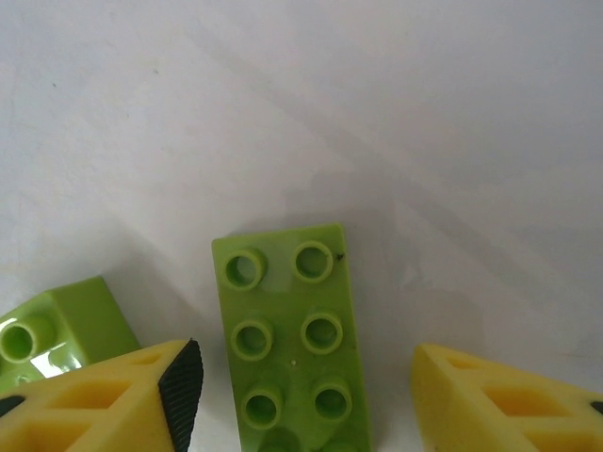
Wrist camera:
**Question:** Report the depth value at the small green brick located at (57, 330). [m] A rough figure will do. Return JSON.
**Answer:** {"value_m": 0.08}

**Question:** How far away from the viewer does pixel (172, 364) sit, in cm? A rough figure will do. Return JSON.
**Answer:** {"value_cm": 8}

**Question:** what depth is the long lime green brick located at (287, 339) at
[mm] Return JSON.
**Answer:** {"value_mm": 86}

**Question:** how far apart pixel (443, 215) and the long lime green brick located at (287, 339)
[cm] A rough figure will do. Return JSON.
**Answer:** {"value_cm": 5}

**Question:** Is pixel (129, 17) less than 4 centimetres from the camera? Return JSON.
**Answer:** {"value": false}

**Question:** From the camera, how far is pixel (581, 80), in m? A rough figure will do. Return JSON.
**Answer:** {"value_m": 0.08}

